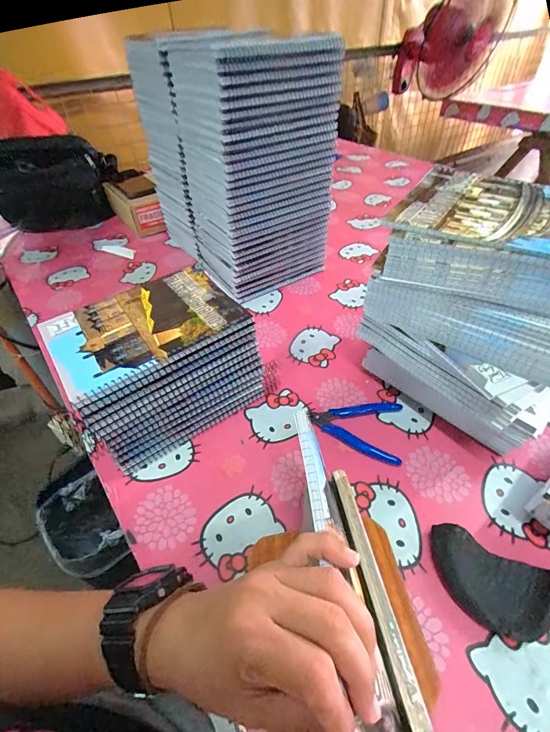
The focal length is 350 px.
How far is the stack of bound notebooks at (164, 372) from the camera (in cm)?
43.7
